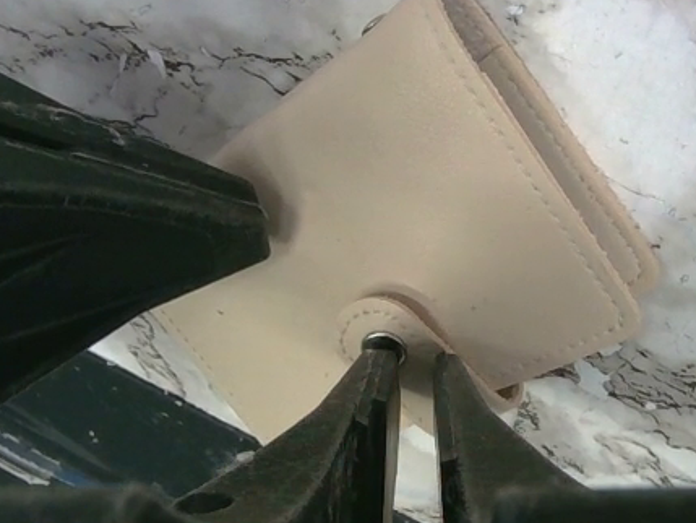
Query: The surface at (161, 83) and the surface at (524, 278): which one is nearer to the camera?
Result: The surface at (524, 278) is in front.
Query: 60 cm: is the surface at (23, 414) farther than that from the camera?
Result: No.
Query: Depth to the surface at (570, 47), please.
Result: 12.9 cm, roughly.
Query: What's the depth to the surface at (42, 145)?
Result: I'd say 12.2 cm.
